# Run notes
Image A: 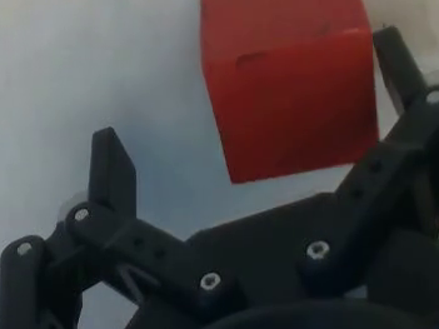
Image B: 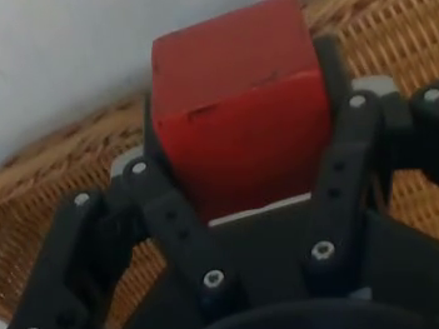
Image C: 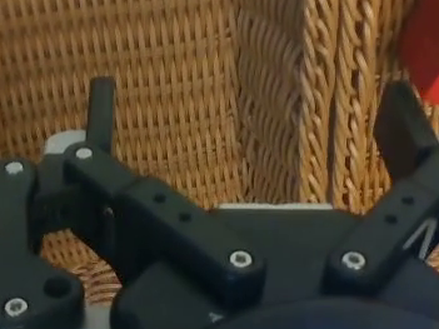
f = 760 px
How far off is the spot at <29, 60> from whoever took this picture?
From the viewpoint of this photo, the spot at <29, 60> is 36.9 cm away.

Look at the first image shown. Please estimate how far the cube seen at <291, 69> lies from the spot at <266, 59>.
A string stretched from the cube seen at <291, 69> to the spot at <266, 59> would measure 0.8 cm.

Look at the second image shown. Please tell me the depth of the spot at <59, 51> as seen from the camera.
The camera is separated from the spot at <59, 51> by 42.2 cm.

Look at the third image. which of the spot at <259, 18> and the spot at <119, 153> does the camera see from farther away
Of the spot at <259, 18> and the spot at <119, 153>, the more remote from the camera is the spot at <119, 153>.

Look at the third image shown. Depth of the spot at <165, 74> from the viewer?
The spot at <165, 74> appears at a camera distance of 38.5 cm.

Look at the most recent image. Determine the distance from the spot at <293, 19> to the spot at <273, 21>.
In the real scene, the spot at <293, 19> and the spot at <273, 21> are separated by 1.9 cm, point to point.

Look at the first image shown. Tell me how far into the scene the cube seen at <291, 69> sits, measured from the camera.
Along the camera's viewing axis, the cube seen at <291, 69> is 22.1 cm out.

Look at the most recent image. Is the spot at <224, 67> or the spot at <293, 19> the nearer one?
Depth-wise, of the spot at <224, 67> and the spot at <293, 19>, the nearer is the spot at <293, 19>.

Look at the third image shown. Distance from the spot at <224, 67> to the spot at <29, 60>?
The actual distance between the spot at <29, 60> and the spot at <224, 67> is close to 9.7 cm.

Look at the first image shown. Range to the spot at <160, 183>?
In camera coordinates, the spot at <160, 183> has a depth of 31.5 cm.

